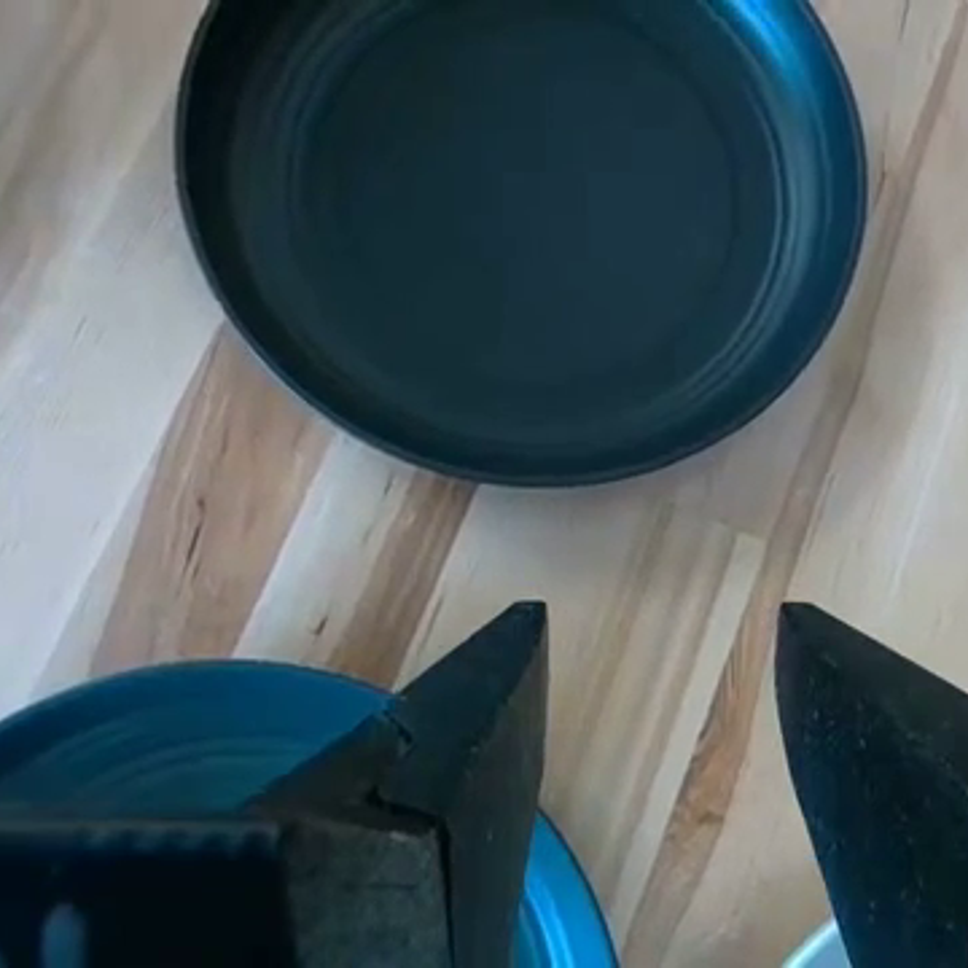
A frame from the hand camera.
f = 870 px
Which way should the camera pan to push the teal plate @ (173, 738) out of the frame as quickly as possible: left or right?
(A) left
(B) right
(B)
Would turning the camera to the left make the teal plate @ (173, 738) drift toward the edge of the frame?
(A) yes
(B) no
(B)
